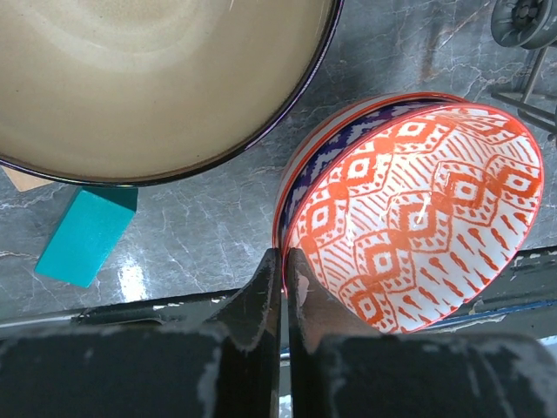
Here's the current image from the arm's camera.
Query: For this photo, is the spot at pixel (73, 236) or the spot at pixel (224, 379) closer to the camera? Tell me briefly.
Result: Should be the spot at pixel (224, 379).
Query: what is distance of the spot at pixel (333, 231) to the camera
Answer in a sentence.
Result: The depth is 7.5 inches.
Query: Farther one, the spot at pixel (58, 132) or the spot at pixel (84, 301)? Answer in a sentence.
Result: The spot at pixel (84, 301) is further.
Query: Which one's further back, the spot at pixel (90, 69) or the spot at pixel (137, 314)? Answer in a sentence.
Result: The spot at pixel (137, 314) is the farther one.
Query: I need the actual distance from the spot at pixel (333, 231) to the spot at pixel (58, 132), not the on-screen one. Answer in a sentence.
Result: My estimate is 5.0 inches.
